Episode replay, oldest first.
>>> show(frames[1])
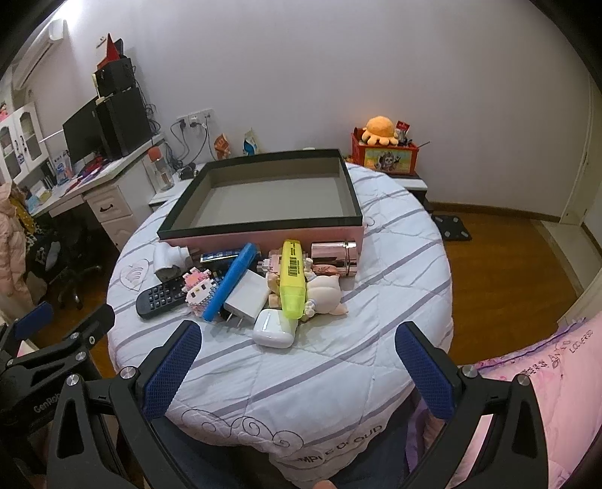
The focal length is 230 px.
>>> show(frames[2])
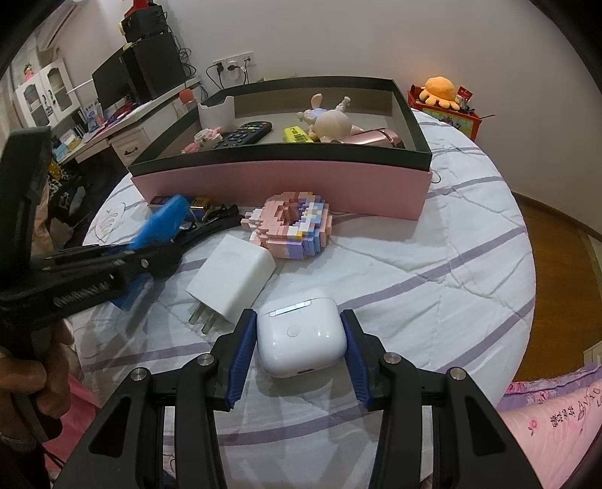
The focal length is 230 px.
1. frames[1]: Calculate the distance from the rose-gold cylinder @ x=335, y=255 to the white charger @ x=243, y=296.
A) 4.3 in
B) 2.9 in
A
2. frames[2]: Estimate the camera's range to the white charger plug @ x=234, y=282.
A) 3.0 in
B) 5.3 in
B
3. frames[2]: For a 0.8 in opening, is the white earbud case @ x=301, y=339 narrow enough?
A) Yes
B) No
B
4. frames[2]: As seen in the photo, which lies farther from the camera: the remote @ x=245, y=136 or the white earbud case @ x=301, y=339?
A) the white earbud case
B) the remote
B
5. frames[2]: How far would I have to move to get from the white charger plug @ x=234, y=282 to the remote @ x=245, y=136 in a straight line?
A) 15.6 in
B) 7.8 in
B
